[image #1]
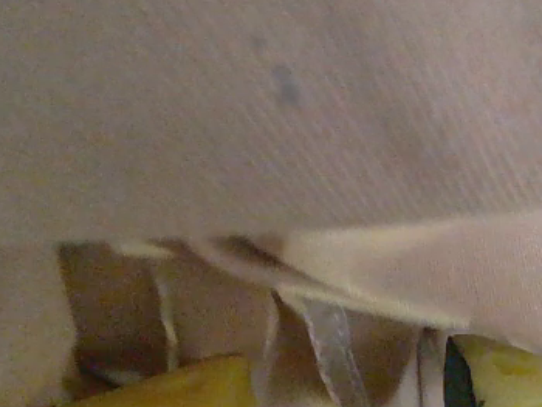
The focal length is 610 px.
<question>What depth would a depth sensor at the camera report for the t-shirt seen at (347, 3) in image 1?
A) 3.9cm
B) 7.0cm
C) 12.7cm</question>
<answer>B) 7.0cm</answer>
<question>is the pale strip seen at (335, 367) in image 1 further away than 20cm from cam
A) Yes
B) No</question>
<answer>B) No</answer>
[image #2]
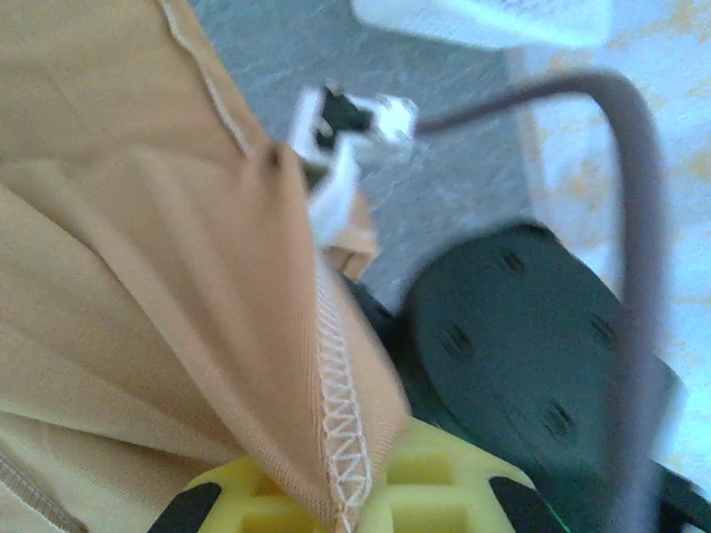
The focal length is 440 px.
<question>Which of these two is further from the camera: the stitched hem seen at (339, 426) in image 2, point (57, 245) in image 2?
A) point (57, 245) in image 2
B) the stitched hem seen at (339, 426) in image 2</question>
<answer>A) point (57, 245) in image 2</answer>
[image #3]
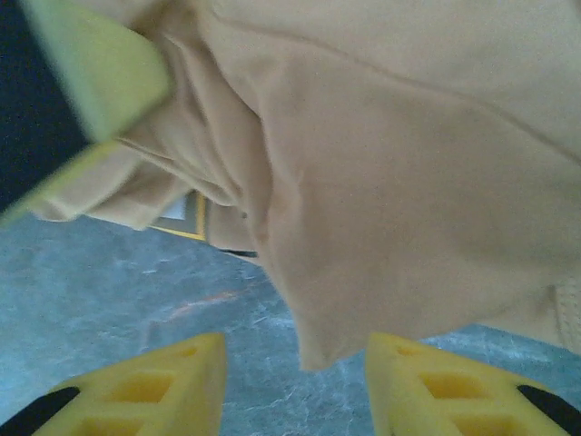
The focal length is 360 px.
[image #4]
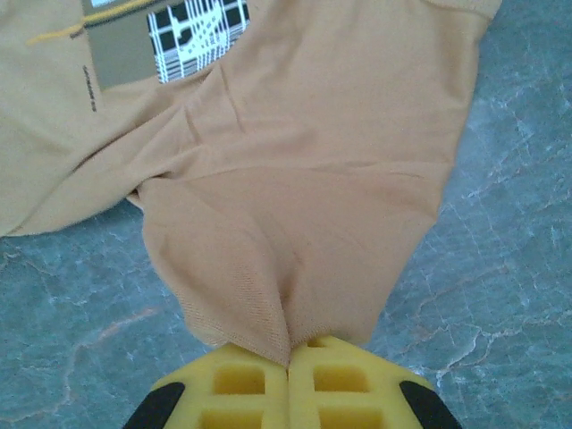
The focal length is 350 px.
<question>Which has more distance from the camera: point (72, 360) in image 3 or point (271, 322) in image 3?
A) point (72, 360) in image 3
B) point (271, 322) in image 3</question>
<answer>A) point (72, 360) in image 3</answer>
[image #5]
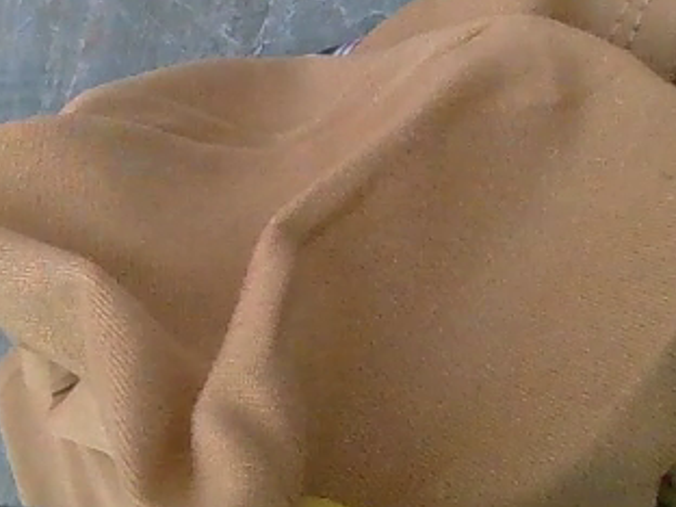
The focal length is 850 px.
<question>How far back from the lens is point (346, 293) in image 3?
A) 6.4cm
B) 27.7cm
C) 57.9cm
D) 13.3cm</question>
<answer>D) 13.3cm</answer>
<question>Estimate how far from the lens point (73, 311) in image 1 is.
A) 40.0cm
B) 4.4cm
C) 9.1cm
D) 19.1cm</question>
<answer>C) 9.1cm</answer>
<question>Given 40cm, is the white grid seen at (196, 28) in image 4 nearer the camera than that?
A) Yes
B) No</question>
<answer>A) Yes</answer>
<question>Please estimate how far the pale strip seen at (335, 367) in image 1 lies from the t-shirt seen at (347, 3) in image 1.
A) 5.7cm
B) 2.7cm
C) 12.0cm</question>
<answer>A) 5.7cm</answer>
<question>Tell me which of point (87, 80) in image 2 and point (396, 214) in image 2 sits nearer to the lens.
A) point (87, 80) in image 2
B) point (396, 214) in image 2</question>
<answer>A) point (87, 80) in image 2</answer>
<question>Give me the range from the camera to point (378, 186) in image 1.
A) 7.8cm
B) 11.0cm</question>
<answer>A) 7.8cm</answer>
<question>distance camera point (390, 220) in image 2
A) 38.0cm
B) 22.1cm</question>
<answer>A) 38.0cm</answer>
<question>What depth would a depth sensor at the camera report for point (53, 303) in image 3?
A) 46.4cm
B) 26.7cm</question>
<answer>B) 26.7cm</answer>
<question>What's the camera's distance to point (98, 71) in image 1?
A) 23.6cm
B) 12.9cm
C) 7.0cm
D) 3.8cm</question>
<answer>C) 7.0cm</answer>
